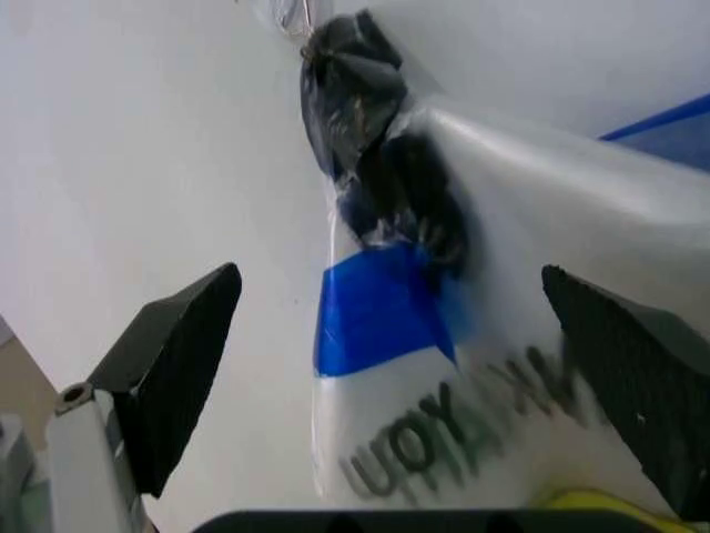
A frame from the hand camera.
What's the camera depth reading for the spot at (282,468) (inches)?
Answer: 14.9 inches
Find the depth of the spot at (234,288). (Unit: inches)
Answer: 4.5 inches
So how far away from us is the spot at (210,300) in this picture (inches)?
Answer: 4.0 inches
